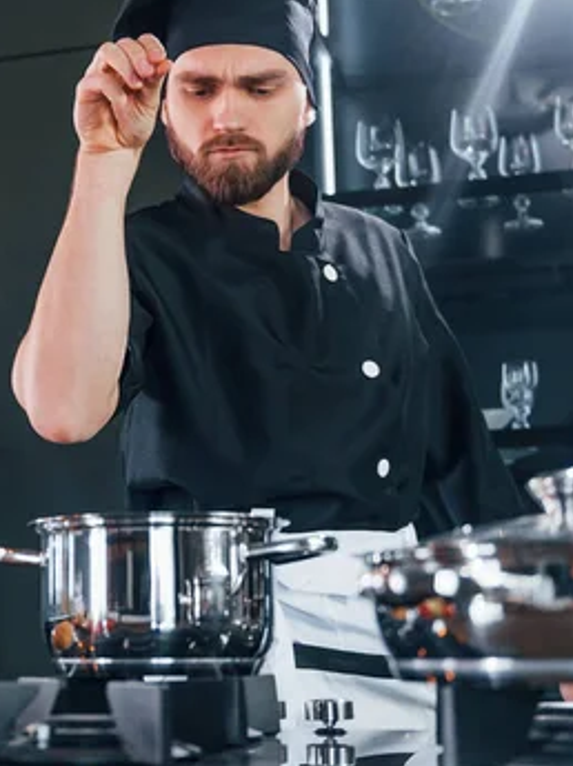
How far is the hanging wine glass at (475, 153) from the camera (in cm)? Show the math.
Opposite edges: (486, 107), (486, 206)
Physical size ≈ 15.2 cm
Size in pixels = 206 − 107 = 99 px
Focal length ≈ 1410 px
Depth = focal length × physical size / size in pixels = 1410 × 15.2 / 99 = 216.5 cm
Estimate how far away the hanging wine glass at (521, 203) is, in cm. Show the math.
Opposite edges: (518, 136), (522, 231)
Physical size ≈ 14.7 cm
Size in pixels = √((522 − 518)² + (231 − 136)²) = 95 px
Depth = focal length × physical size / size in pixels = 1410 × 14.7 / 95 = 218.2 cm
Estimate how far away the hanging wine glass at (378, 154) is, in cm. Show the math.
Opposite edges: (390, 119), (390, 187)
Physical size ≈ 10.8 cm
Size in pixels = 187 − 119 = 68 px
Depth = focal length × physical size / size in pixels = 1410 × 10.8 / 68 = 223.9 cm
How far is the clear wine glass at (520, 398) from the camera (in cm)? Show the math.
Opposite edges: (521, 360), (517, 429)
Physical size ≈ 10.5 cm
Size in pixels = √((521 − 517)² + (429 − 360)²) = 69 px
Depth = focal length × physical size / size in pixels = 1410 × 10.5 / 69 = 214.6 cm
